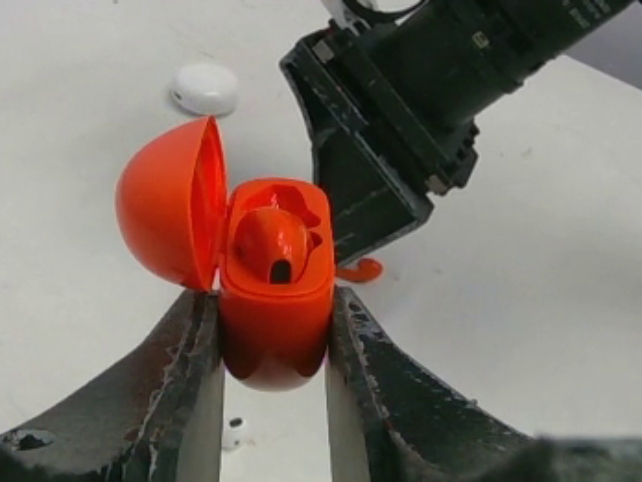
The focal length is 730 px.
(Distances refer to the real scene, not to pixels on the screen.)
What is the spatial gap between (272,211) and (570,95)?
0.59 m

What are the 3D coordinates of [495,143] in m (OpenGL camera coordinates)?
(0.134, 0.076, -0.567)

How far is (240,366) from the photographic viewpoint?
5.10 inches

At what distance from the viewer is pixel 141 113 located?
49.1cm

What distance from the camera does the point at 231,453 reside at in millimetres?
327

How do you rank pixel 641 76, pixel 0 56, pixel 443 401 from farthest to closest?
1. pixel 641 76
2. pixel 0 56
3. pixel 443 401

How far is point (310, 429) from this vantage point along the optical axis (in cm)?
34.6

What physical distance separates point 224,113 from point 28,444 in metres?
0.45

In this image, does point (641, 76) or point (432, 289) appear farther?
point (641, 76)

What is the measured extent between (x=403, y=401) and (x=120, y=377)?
3.7cm

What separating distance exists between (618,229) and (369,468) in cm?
49.6

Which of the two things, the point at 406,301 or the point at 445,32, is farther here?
the point at 406,301

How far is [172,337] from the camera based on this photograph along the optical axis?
0.370 ft

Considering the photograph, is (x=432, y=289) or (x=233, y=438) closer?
(x=233, y=438)

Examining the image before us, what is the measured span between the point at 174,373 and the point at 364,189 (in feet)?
0.87

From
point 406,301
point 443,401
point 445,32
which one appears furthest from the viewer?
point 406,301

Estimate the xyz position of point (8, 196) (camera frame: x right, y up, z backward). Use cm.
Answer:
(-18.0, 2.6, -40.5)

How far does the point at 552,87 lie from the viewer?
0.66m

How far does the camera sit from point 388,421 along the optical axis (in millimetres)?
82

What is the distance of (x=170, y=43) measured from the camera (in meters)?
0.57

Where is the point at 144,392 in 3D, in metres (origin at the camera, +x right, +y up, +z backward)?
(-0.022, -0.019, -0.090)

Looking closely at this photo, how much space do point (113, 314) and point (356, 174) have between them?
0.14 meters

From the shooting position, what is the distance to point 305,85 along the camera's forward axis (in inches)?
13.23
